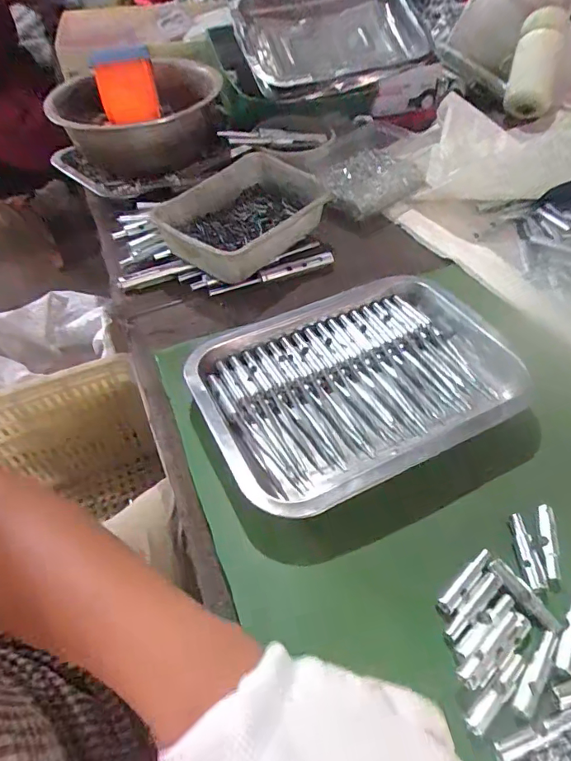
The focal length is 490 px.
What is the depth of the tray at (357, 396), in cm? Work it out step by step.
Endpoints: (223, 458), (489, 326)
Physical size ≈ 25.4 cm
Apparent size = √((489 − 223)² + (458 − 326)²) = 297 px
Depth = focal length × physical size / apparent size = 490 × 25.4 / 297 = 41.9 cm
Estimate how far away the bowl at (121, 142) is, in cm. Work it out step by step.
Endpoints: (48, 119), (222, 78)
Physical size ≈ 24.8 cm
Apparent size = √((222 − 48)² + (119 − 78)²) = 179 px
Depth = focal length × physical size / apparent size = 490 × 24.8 / 179 = 67.9 cm
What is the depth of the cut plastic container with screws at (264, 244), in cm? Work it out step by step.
Endpoints: (178, 257), (306, 172)
Physical size ≈ 18.0 cm
Apparent size = √((306 − 178)² + (257 − 172)²) = 154 px
Depth = focal length × physical size / apparent size = 490 × 18.0 / 154 = 57.3 cm
